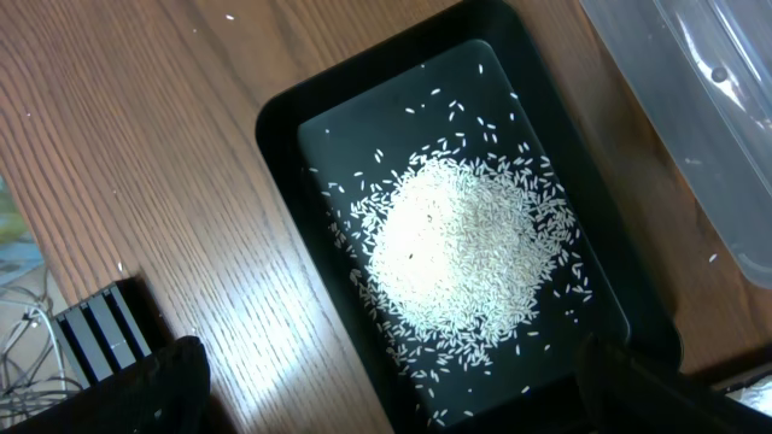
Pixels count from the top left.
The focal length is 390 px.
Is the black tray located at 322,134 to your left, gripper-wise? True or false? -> true
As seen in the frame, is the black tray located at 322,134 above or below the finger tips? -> above
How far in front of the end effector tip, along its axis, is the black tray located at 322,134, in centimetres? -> 21 centimetres
